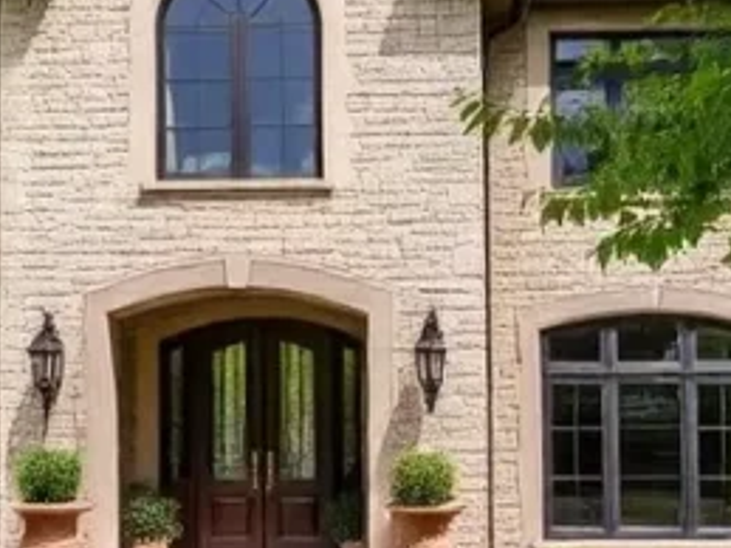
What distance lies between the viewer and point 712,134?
574cm

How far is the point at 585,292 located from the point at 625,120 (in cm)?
841

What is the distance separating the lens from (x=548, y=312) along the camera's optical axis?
15296 millimetres

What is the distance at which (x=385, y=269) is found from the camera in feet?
46.2

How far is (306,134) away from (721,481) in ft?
16.8

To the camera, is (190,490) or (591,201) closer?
(591,201)

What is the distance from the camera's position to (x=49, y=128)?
1411 centimetres

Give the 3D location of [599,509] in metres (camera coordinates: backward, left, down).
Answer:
(-15.39, -2.18, 2.19)

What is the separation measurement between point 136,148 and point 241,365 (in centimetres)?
274

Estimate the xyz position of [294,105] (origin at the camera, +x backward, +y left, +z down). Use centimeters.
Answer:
(-1429, 63, -151)

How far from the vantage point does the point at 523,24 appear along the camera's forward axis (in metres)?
15.3

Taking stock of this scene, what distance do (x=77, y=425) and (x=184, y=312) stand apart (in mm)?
1897

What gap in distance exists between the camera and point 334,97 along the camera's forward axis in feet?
46.2

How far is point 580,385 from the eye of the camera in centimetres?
1542

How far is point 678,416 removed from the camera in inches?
606

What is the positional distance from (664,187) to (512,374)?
912 centimetres

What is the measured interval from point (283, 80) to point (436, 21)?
57.2 inches

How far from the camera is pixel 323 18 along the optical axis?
1408cm

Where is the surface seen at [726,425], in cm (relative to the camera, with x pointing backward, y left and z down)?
(-1547, -337, 140)

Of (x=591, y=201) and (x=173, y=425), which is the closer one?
(x=591, y=201)
